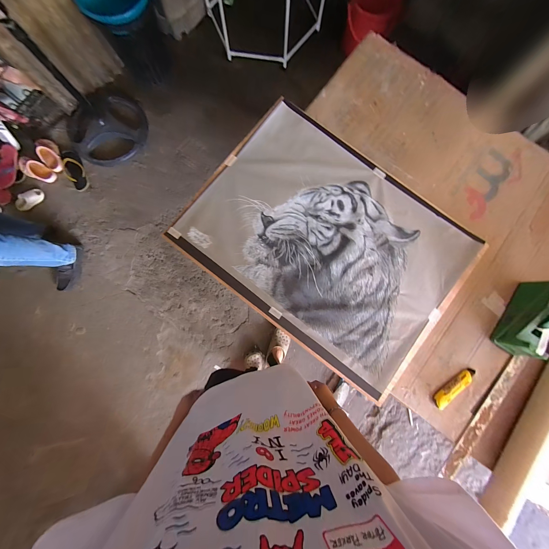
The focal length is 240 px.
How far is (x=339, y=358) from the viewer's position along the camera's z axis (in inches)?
25.40

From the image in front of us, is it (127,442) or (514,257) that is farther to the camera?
(127,442)

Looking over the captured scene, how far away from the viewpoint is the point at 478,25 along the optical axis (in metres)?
1.485

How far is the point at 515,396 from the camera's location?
0.650 metres

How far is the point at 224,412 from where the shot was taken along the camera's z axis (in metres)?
0.458

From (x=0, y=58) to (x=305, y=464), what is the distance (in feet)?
6.967

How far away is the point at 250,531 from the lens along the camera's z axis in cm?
21.3

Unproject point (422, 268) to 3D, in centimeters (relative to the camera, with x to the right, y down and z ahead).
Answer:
(43.3, -1.7, 68.8)

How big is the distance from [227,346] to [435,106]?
4.522 ft

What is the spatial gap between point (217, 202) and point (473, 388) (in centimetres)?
88.4

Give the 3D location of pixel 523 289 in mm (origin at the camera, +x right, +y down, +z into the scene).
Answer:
(701, 43, 663)

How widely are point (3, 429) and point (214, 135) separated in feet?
7.054

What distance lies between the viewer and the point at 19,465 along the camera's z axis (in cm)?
140.8

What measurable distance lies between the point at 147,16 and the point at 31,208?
4.222 ft

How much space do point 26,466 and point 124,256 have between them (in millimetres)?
1379

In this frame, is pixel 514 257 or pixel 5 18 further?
pixel 5 18

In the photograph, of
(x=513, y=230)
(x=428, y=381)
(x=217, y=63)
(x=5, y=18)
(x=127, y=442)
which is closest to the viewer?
(x=428, y=381)

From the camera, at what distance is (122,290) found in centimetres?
140.5

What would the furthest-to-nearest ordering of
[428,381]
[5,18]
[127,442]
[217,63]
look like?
1. [217,63]
2. [127,442]
3. [5,18]
4. [428,381]

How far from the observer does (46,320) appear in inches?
54.21

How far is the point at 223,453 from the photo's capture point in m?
0.341

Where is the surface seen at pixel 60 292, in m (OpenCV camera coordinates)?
(-1.270, 0.107, 1.398)
